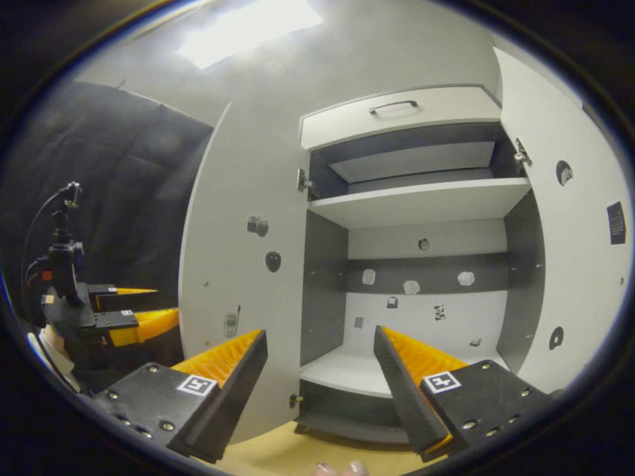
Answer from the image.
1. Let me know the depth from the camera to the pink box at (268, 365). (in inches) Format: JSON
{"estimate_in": null}
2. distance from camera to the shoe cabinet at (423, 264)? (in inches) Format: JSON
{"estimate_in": 20.8}
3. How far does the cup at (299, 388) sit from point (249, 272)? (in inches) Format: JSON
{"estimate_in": null}
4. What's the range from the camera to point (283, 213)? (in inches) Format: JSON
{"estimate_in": 14.7}
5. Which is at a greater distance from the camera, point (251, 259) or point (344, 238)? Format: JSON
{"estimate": "point (344, 238)"}
